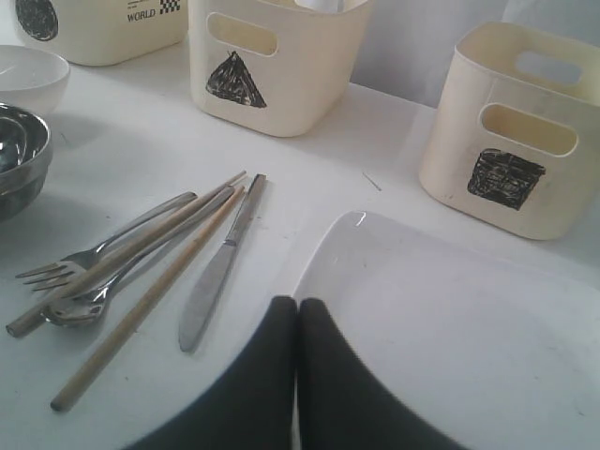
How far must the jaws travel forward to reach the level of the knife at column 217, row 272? 224 mm
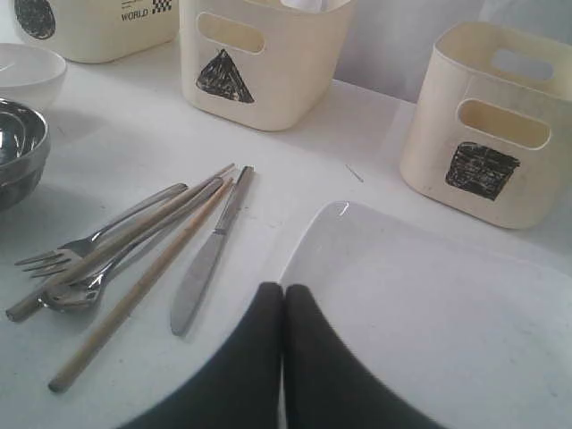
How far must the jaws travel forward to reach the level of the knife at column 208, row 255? 229 mm
